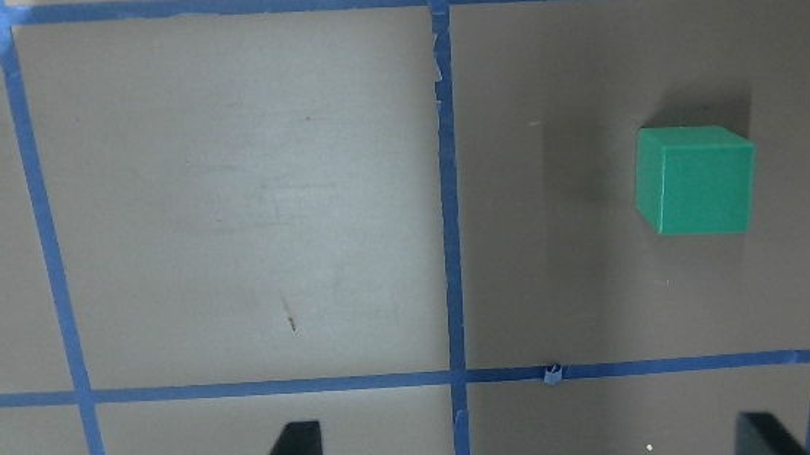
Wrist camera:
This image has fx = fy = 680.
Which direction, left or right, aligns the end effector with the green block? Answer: Right
